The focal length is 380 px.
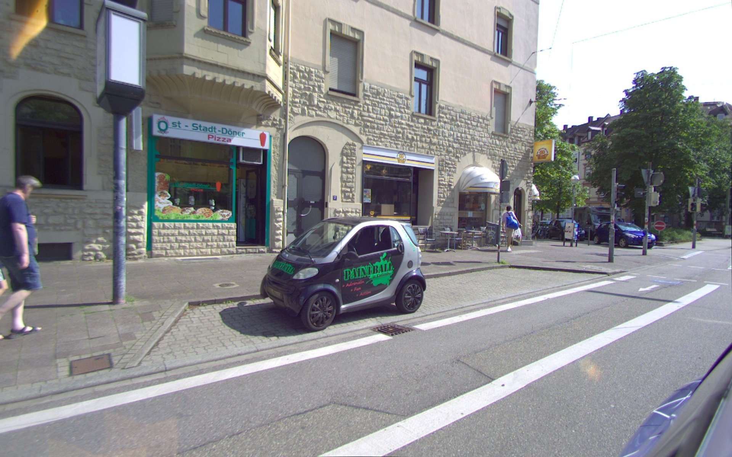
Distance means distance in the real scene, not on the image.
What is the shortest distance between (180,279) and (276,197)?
15.0 ft

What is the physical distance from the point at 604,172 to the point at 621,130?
359 cm

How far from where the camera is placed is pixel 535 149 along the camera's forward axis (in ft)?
63.2

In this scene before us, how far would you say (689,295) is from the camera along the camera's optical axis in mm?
8017

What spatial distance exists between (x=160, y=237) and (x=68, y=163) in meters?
2.68

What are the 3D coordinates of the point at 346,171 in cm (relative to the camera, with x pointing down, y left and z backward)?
(-173, 50, -1289)

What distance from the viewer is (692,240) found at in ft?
92.5

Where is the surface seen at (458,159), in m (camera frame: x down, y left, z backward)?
(-2.65, -4.12, -16.09)

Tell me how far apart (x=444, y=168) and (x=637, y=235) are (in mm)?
13962

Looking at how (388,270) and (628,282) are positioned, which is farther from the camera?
(628,282)

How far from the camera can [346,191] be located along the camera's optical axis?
12.9m

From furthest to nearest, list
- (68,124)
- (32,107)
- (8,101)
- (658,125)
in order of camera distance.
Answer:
(658,125)
(32,107)
(68,124)
(8,101)

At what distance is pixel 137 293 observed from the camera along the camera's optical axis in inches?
241

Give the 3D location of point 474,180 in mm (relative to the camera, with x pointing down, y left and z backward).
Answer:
(-1764, -4763, -15876)

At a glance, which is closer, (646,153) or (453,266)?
(453,266)

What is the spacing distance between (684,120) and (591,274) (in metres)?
25.8

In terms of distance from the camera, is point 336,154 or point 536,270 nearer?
point 536,270

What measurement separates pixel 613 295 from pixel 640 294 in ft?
2.23

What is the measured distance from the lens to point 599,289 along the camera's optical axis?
8.76 meters

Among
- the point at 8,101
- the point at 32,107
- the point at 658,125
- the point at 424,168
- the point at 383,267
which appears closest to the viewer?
the point at 383,267

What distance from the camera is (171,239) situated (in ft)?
32.0

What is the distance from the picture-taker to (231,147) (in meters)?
10.5

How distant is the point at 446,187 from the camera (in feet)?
51.8
